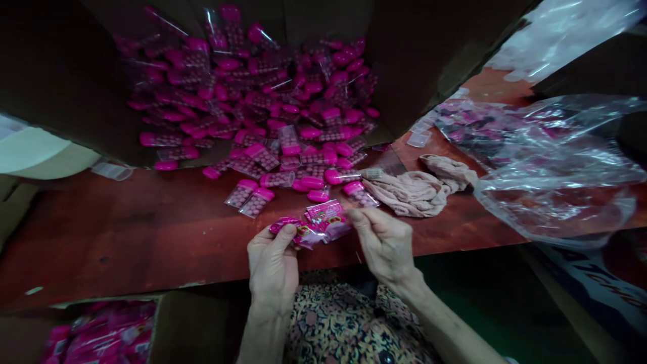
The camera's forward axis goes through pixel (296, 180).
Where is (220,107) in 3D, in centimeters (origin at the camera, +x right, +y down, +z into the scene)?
(-16.5, -21.0, 34.5)

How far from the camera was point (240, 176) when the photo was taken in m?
0.322

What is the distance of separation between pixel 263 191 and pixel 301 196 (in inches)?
2.82

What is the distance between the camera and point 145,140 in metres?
0.315

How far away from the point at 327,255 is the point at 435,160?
0.304m

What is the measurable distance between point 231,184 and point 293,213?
0.145 metres

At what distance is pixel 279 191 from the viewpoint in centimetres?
30.4

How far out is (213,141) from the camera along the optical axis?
35.7 centimetres

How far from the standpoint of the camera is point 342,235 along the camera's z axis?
0.855 ft

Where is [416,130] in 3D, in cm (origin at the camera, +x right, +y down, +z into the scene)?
(27.8, -15.3, 36.8)

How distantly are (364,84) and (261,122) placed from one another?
266 millimetres

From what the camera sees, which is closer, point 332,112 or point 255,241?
point 255,241

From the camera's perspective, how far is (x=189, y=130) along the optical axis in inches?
12.81

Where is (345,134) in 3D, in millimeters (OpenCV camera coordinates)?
(98, -125, 322)

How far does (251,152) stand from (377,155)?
10.45 inches

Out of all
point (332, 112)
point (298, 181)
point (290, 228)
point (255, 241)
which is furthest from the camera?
point (332, 112)

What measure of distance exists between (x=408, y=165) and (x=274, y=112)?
0.327 metres

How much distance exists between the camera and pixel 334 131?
1.120 ft

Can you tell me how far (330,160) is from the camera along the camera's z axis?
0.948 feet

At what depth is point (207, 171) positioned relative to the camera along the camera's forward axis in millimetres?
320

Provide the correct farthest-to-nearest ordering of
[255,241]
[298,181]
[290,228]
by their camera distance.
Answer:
1. [298,181]
2. [255,241]
3. [290,228]

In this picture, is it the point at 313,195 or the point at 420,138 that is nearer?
the point at 313,195

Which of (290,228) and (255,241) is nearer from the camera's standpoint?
(290,228)
